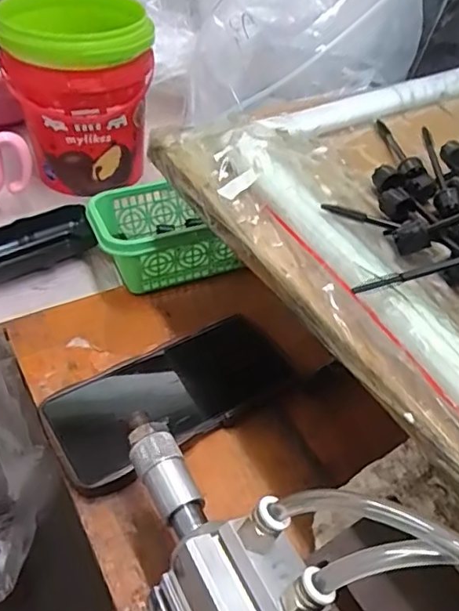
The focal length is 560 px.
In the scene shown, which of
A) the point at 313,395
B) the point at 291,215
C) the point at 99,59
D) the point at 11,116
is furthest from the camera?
the point at 11,116

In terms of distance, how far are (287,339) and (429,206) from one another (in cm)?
17.2

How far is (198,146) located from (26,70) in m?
0.207

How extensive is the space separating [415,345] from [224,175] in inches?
6.56

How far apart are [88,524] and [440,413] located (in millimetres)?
214

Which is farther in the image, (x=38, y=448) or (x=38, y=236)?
(x=38, y=448)

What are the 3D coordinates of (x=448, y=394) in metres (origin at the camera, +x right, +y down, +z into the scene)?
(0.086, 0.035, 0.218)

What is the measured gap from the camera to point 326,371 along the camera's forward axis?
0.393 m

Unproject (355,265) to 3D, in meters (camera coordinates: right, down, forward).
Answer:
(0.060, -0.019, 0.269)

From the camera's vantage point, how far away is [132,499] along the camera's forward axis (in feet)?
1.096

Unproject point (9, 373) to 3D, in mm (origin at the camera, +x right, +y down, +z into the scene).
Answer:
(-293, 92, 756)

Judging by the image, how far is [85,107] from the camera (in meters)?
0.504

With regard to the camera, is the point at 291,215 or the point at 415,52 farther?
the point at 415,52

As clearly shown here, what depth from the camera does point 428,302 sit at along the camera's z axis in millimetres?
250

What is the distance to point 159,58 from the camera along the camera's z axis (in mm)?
649

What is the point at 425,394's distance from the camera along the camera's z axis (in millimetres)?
224

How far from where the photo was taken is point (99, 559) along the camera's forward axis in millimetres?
311

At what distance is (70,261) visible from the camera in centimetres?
49.4

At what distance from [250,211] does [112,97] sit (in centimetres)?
25.4

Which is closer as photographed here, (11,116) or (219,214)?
(219,214)

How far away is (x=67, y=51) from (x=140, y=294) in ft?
0.681

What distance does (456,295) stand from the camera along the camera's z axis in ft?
0.909

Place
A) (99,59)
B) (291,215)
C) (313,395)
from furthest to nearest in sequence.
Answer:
(99,59) → (313,395) → (291,215)
